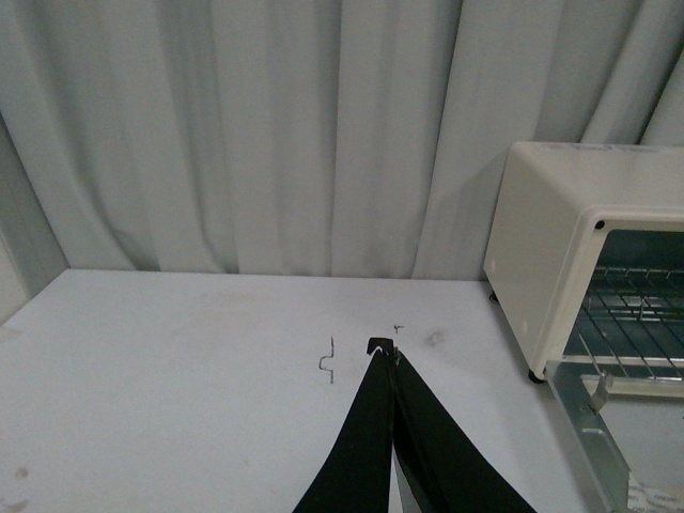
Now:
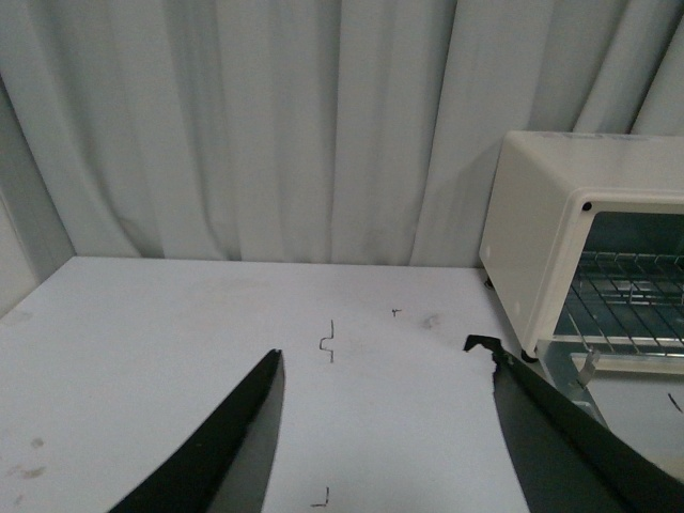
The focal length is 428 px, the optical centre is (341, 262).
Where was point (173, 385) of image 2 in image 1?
[166, 408]
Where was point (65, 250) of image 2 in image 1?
[58, 263]
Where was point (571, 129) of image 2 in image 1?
[579, 139]
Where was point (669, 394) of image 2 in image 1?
[683, 418]
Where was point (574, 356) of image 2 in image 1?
[585, 378]
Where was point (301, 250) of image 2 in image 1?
[301, 263]
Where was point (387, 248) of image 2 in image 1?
[389, 261]
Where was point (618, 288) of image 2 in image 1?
[628, 303]
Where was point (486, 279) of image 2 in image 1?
[491, 293]
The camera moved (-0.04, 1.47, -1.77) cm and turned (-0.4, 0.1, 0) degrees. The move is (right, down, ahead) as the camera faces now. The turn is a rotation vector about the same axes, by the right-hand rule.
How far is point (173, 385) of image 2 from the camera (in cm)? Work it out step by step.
Same point in image 1: (166, 408)
Lens distortion: small
Corrected for the turn = (166, 408) rotated by (0.4, -0.1, 0) degrees = (166, 405)
Parallax in y = 405 − 385 = 20 px
Pixels from centre = 405 − 262 = 143 px
Depth = (focal length × move down − pixels from centre × move ahead) / parallax = (428 × 1.47 − 143 × (-1.77)) / 20 = (629.16 − (-253.11)) / 20 = 882.27 / 20 = 44.1 cm
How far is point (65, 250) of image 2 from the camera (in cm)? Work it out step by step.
Same point in image 1: (58, 263)
Lens distortion: small
Corrected for the turn = (58, 263) rotated by (0.4, -0.1, 0) degrees = (57, 260)
Parallax in y = 260 − 250 = 10 px
Pixels from centre = 260 − 262 = -2 px
Depth = (focal length × move down − pixels from centre × move ahead) / parallax = (428 × 1.47 − (-2) × (-1.77)) / 10 = (629.16 − 3.54) / 10 = 625.62 / 10 = 62.6 cm
